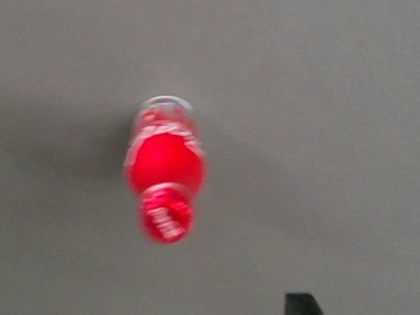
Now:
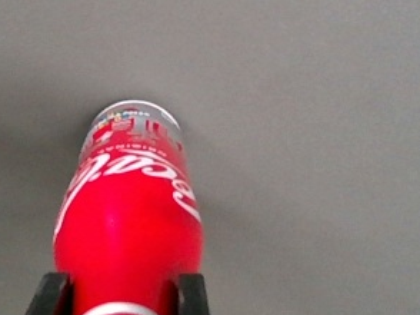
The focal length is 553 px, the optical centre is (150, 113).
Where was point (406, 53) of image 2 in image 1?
[329, 54]
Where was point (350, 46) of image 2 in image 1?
[292, 52]
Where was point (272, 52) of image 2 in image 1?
[242, 59]
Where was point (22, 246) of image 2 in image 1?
[90, 196]
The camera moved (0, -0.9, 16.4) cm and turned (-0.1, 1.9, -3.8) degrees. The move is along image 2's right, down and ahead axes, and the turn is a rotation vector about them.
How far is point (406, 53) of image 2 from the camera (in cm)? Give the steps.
In image 1: (329, 54)
Lens distortion: small
Without the rotation = (329, 54) rotated by (0.1, -1.9, 3.8) degrees = (312, 65)
Shift in x = 312 - 406 = -94 px
Pixels from centre = 312 - 150 = 162 px
Depth = (focal length · move right - pixels from centre · move ahead) / shift = (553 · 0 - 162 · 16.4) / (-94) = (0 - 2656.8) / (-94) = -2656.8 / (-94) = 28.3 cm
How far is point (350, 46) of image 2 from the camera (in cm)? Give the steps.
In image 1: (292, 52)
Lens distortion: small
Without the rotation = (292, 52) rotated by (0.1, -1.9, 3.8) degrees = (276, 60)
Shift in x = 276 - 350 = -74 px
Pixels from centre = 276 - 150 = 126 px
Depth = (focal length · move right - pixels from centre · move ahead) / shift = (553 · 0 - 126 · 16.4) / (-74) = (0 - 2066.4) / (-74) = -2066.4 / (-74) = 27.9 cm
